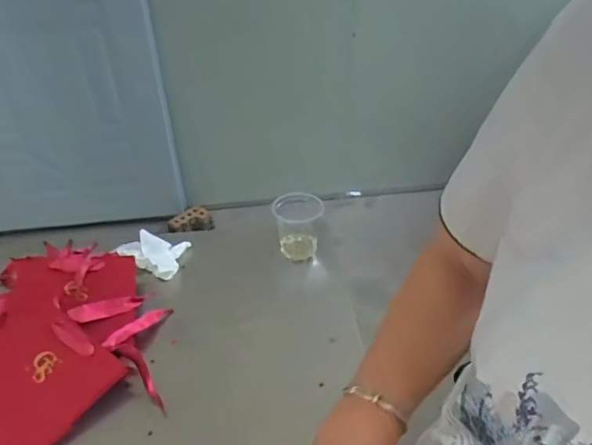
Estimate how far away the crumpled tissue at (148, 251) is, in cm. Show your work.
Edges: (118, 246), (173, 276)
Real size ≈ 9.1 cm
Size in the image = √((173 − 118)² + (276 − 246)²) = 63 px
Focal length ≈ 490 px
Distance = focal length × real size / size in the image = 490 × 9.1 / 63 = 70.8 cm
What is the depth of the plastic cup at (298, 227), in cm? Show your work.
Edges: (298, 192), (298, 261)
Real size ≈ 9.9 cm
Size in the image = 261 − 192 = 69 px
Distance = focal length × real size / size in the image = 490 × 9.9 / 69 = 70.3 cm
